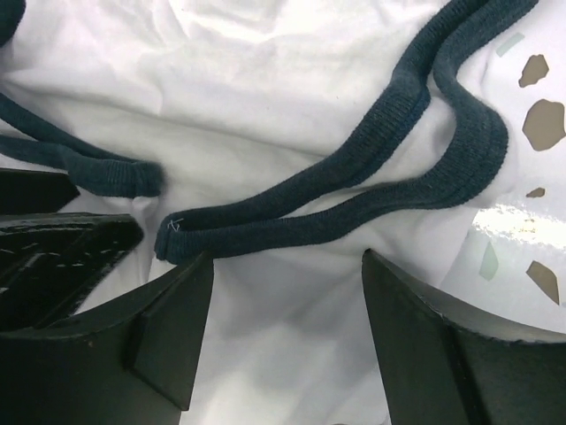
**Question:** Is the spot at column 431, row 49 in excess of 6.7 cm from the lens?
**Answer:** Yes.

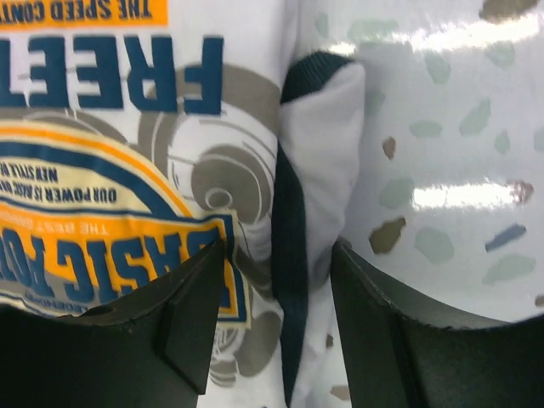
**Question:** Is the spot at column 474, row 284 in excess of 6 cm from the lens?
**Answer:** Yes.

